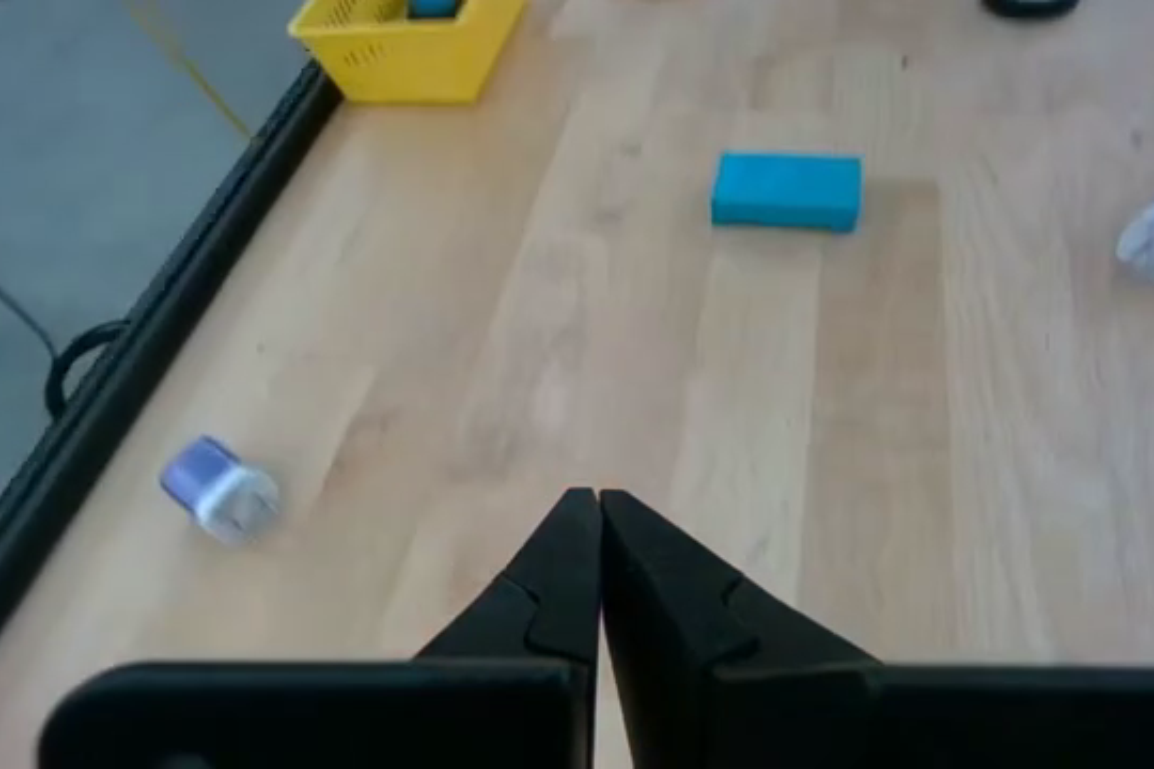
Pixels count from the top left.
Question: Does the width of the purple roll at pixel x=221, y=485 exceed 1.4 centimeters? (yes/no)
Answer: yes

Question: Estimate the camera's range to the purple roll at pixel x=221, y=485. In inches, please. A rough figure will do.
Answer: roughly 10 inches

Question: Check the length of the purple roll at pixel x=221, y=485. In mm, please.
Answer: roughly 45 millimeters

